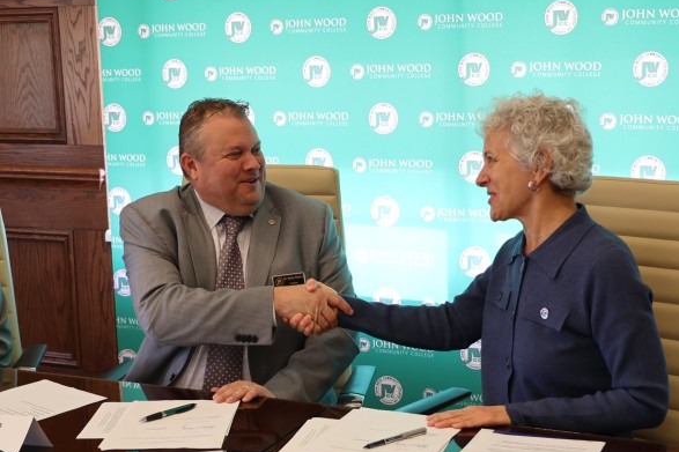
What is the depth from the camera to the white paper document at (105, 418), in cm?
188.3
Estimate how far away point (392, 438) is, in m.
1.73
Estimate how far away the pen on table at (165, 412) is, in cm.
189.8
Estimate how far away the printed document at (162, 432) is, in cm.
183.0
